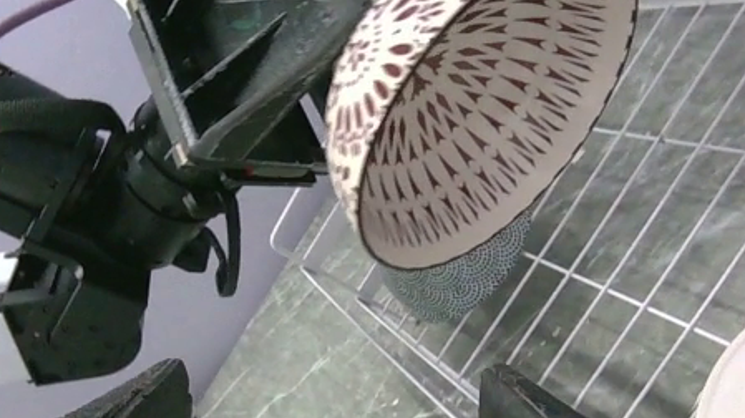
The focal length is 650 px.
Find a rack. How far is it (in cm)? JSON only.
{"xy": [717, 194], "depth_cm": 35.2}
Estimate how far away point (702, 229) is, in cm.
35.1
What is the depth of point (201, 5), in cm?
24.3
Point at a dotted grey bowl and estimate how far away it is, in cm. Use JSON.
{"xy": [440, 294], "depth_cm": 39.6}
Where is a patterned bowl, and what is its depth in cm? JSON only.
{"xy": [473, 78], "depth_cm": 24.1}
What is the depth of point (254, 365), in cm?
71.3
